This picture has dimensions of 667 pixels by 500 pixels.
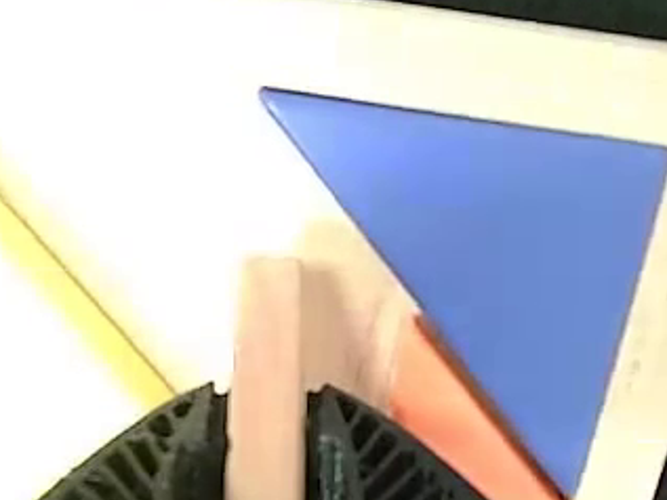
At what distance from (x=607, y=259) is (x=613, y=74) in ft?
0.079

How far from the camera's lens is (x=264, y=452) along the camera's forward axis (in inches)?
4.73

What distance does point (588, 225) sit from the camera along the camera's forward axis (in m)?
0.124

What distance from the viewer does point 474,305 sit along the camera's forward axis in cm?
12.9

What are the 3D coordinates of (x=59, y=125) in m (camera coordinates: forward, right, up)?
(0.127, -0.036, 0.016)

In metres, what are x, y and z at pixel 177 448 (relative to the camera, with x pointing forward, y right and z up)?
(0.114, -0.019, -0.024)

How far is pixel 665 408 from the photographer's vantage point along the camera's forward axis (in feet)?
0.433

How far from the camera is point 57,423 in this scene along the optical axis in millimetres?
142

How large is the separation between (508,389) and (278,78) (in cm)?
5.3

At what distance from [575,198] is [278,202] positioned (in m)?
0.039

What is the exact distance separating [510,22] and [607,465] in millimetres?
63

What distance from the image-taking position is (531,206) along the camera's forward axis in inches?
4.89

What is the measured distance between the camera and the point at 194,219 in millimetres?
130

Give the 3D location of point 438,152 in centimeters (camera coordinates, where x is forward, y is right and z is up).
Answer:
(12.3, 1.3, 1.2)

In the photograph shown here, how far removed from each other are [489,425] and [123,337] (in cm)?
5.4

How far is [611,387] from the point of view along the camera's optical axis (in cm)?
13.1

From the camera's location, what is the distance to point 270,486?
11.9cm
